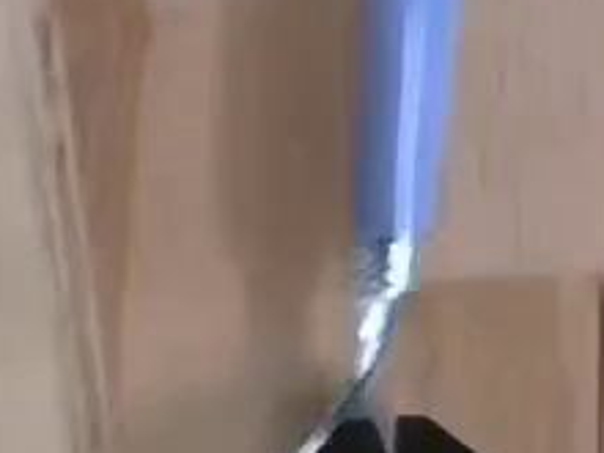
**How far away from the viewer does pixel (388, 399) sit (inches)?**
The depth is 5.5 in.

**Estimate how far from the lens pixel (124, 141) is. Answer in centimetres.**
I'd estimate 13.1 cm.

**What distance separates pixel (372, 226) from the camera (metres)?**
I'd say 0.131 m.

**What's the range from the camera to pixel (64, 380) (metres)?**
0.140 m, roughly.

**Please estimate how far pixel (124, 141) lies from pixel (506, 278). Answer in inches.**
Roughly 2.4 in.

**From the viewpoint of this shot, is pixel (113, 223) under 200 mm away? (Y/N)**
Y

